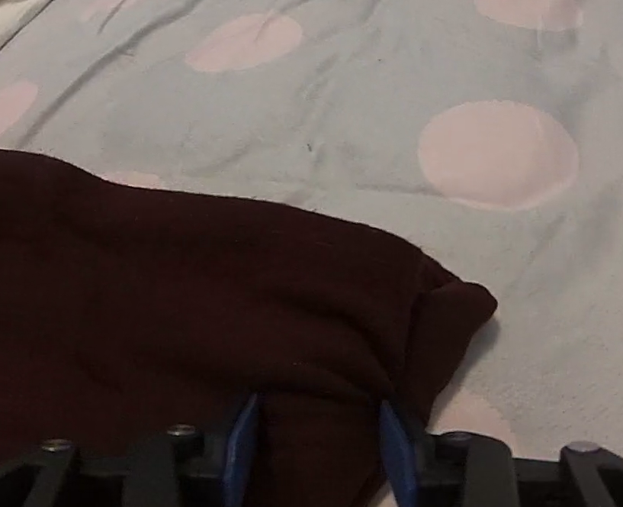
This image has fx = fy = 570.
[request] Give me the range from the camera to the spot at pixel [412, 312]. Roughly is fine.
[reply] Approximately 15 cm.
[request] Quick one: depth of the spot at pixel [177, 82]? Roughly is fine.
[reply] Approximately 32 cm.
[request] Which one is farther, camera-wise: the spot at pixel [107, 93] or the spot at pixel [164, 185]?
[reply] The spot at pixel [107, 93].
